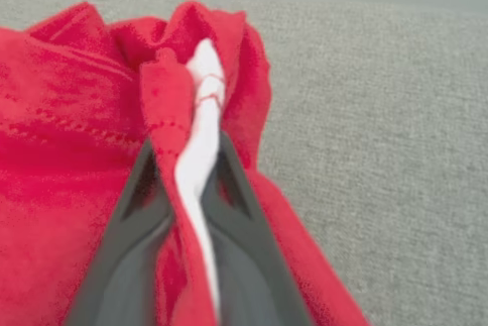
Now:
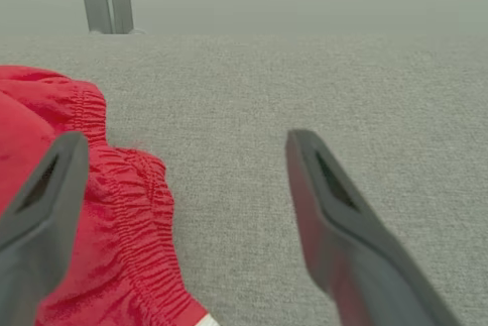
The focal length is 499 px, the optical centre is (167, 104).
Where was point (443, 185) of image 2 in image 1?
out of view
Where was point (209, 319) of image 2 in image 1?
out of view
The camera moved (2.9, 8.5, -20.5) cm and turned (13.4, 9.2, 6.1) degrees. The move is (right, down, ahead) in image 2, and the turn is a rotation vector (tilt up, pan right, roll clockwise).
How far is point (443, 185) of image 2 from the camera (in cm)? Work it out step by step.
Same point in image 1: out of view, so can't triangulate
Estimated depth ≈ 27.1 cm
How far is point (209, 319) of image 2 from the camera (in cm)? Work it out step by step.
Same point in image 1: out of view, so can't triangulate
Estimated depth ≈ 18.7 cm
